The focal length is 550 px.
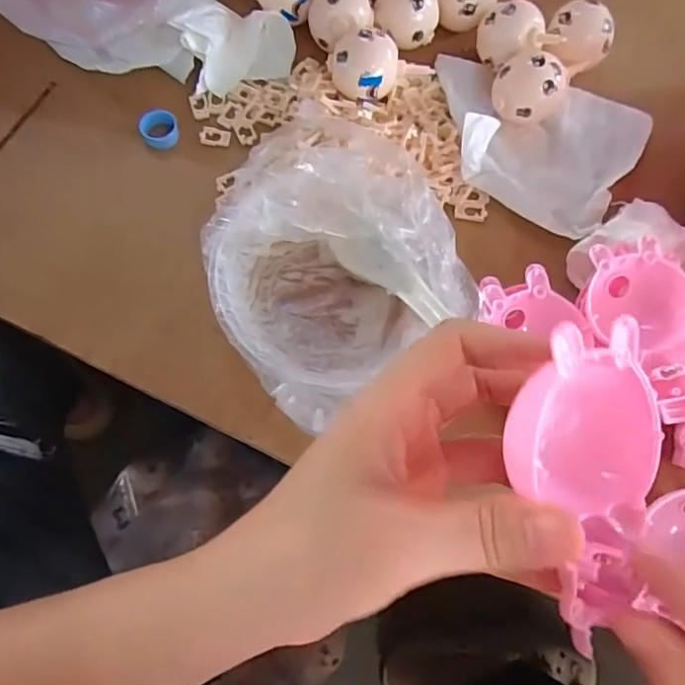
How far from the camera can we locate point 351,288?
1.213ft

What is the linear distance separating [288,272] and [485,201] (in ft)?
0.491

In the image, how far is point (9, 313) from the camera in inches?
15.26

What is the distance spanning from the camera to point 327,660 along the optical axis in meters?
0.613

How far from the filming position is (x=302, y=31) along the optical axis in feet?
1.409

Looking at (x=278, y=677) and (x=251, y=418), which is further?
(x=278, y=677)

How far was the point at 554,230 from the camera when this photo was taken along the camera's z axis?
0.386 meters

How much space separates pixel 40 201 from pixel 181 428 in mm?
330

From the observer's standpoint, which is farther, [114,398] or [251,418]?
[114,398]

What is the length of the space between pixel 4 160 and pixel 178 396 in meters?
0.228

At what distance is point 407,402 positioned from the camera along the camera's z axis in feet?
0.607

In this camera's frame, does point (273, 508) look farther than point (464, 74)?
No

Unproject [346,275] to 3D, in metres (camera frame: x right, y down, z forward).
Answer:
(0.003, -0.045, 0.371)

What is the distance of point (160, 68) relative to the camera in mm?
419

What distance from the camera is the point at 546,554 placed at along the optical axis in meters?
0.159

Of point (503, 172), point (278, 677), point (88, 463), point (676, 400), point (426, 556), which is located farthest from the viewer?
point (88, 463)

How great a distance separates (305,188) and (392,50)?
133 millimetres

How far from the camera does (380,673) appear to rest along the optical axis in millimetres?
691

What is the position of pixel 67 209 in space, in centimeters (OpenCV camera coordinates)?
(-21.4, -10.3, 42.1)

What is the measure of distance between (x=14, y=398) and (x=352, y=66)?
0.326 metres

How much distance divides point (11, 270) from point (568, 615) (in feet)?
1.306

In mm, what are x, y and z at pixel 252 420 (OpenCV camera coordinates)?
(-55, 48, 338)

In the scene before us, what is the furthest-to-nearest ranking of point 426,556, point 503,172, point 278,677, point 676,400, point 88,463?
point 88,463, point 278,677, point 503,172, point 676,400, point 426,556
